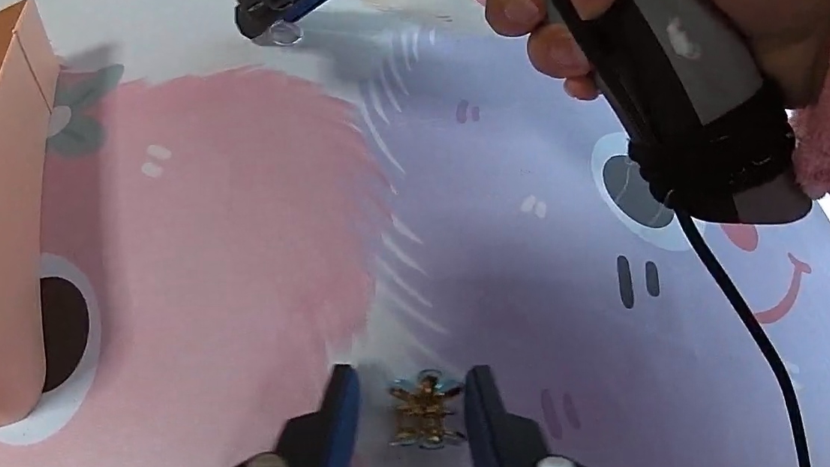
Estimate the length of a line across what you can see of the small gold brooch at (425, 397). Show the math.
Real size ≈ 2.3 cm
Opposite edges: (425, 370), (427, 449)
Size in the image = √((427 - 425)² + (449 - 370)²) = 79 px
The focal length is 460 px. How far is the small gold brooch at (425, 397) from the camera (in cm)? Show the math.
Distance from the camera = focal length × real size / size in the image = 460 × 2.3 / 79 = 13.4 cm
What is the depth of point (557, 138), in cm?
19.6
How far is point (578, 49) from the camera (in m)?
0.106
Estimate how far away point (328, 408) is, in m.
0.100
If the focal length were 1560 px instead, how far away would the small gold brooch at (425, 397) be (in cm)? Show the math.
Distance from the camera = focal length × real size / size in the image = 1560 × 2.3 / 79 = 45.4 cm
